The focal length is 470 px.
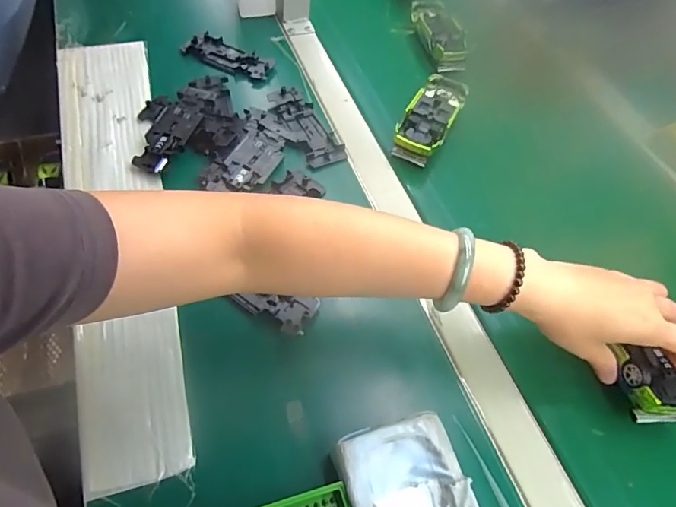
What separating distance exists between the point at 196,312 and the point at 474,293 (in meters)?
0.318

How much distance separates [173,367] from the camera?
0.388 metres

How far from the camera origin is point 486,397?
1.346 ft

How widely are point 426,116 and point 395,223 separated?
0.260 meters

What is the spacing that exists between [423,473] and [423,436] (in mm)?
24

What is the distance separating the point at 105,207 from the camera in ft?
0.834

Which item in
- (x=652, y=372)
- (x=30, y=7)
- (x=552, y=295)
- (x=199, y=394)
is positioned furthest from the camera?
(x=30, y=7)

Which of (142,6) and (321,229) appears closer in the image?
(321,229)

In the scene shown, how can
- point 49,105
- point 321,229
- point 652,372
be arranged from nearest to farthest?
point 321,229
point 652,372
point 49,105

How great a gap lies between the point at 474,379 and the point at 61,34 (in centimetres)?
67.0

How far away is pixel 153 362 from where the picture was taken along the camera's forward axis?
1.274ft

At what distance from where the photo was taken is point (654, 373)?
386mm

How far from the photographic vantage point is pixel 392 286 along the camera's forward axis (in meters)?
0.348

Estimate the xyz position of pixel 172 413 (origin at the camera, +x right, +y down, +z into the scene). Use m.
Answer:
(-0.131, 0.125, 0.365)

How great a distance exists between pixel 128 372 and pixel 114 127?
11.60 inches

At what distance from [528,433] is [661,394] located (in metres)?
0.100

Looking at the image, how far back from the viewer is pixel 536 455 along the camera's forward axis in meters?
0.387

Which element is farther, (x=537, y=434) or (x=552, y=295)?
(x=537, y=434)

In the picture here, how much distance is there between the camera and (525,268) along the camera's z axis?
349mm

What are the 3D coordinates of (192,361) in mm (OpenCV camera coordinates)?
(-170, 125, 541)

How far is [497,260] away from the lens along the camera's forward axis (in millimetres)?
351

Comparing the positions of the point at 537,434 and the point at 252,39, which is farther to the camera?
the point at 252,39

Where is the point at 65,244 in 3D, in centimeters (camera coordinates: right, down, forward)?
(-13.7, -0.5, 22.8)
